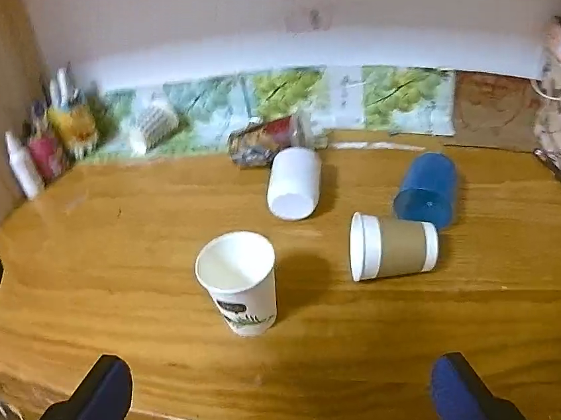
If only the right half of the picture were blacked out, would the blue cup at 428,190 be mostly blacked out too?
Yes.
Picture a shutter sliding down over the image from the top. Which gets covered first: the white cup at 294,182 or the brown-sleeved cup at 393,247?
The white cup.
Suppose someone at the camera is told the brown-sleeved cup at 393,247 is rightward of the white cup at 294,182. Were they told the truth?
Yes.
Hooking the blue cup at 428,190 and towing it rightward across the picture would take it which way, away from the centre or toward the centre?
Away from the centre.
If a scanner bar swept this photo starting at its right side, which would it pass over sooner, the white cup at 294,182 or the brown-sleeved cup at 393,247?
The brown-sleeved cup.
